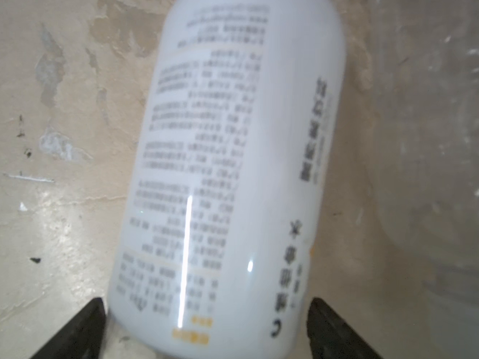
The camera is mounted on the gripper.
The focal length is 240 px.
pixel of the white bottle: 224,177
